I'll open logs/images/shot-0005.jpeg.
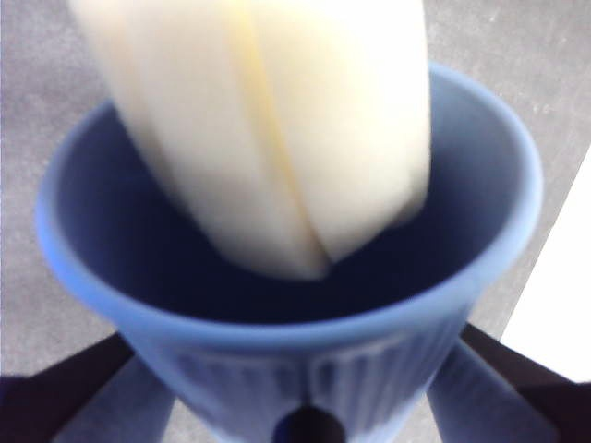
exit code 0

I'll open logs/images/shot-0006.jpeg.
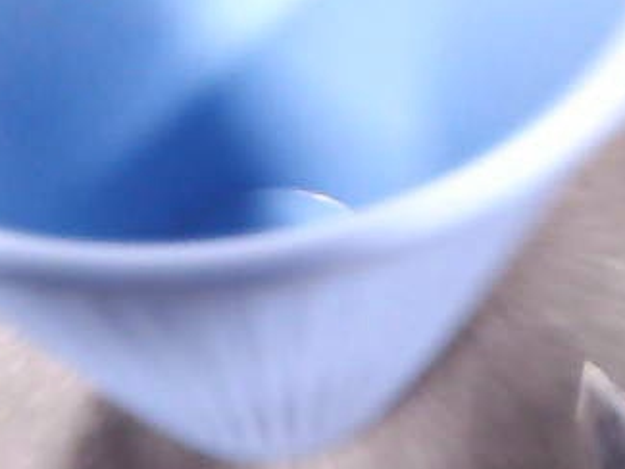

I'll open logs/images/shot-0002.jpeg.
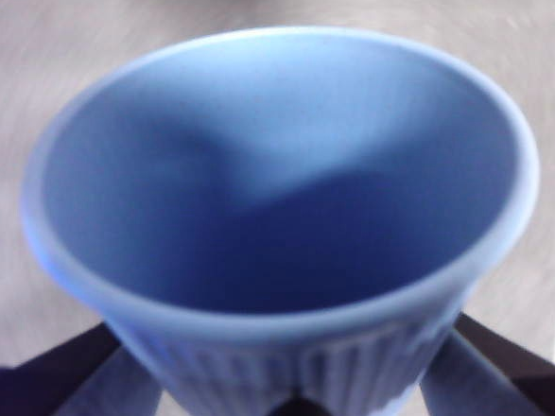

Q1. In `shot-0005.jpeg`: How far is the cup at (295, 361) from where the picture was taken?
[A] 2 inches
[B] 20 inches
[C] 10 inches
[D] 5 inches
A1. [A]

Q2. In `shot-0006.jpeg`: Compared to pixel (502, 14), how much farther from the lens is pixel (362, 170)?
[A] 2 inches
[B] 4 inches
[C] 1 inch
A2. [A]

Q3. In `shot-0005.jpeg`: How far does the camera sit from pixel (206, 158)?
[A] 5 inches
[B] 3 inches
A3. [B]

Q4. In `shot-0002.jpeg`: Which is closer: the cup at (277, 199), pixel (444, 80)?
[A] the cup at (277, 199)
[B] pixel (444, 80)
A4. [B]

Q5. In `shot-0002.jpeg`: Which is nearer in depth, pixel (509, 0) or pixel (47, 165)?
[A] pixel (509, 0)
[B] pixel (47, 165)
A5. [B]

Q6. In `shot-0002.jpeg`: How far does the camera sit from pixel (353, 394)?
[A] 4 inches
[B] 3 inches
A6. [B]

